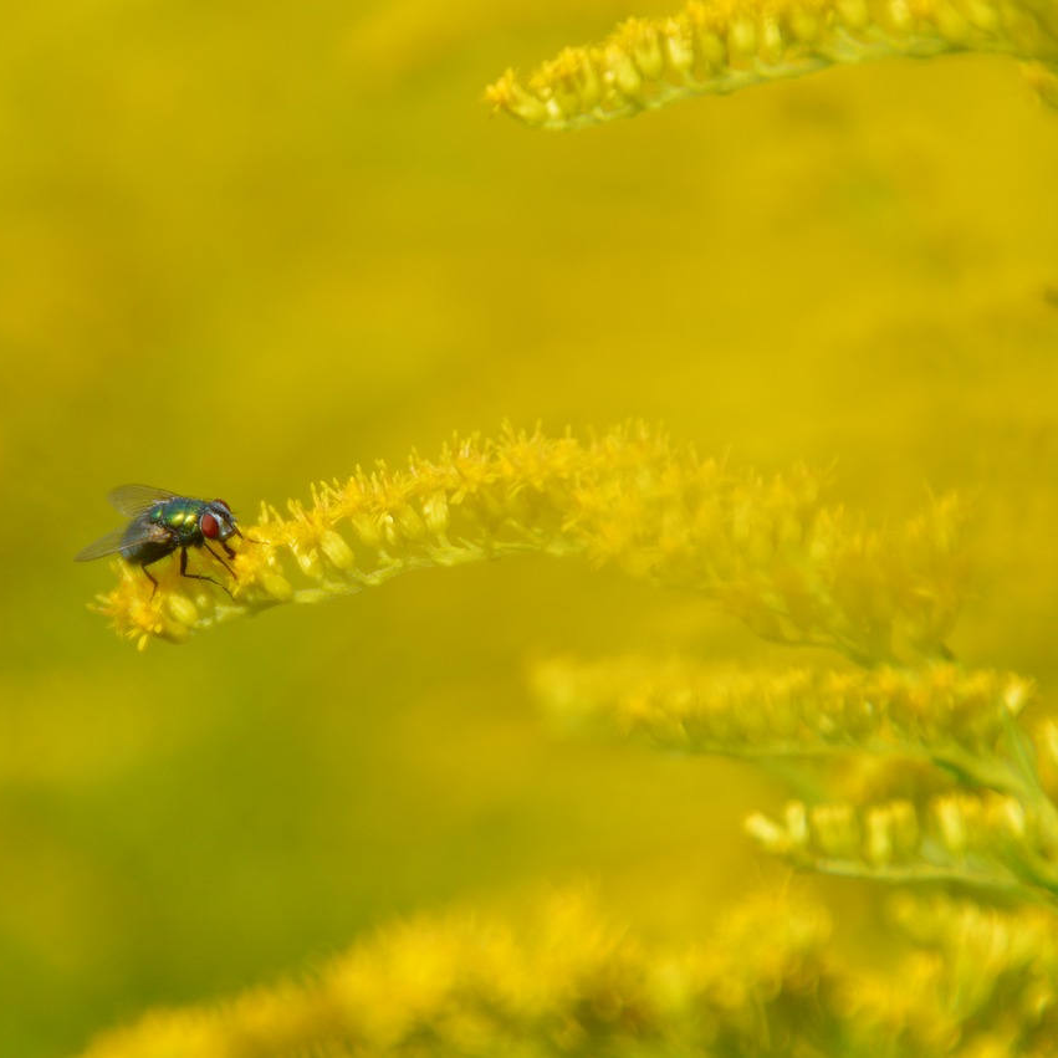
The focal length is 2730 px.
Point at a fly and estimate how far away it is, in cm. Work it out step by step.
Position in the image: (165, 530)
Endpoints: (80, 551), (250, 538)
Apparent span = √((250 − 80)² + (551 − 538)²) = 170 px
Actual span ≈ 1.0 cm
Distance from the camera = focal length × actual span ÷ apparent span = 2730 × 1.0 ÷ 170 = 16.1 cm
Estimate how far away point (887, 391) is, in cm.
19.6
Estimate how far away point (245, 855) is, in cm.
20.7
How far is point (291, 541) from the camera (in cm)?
12.7
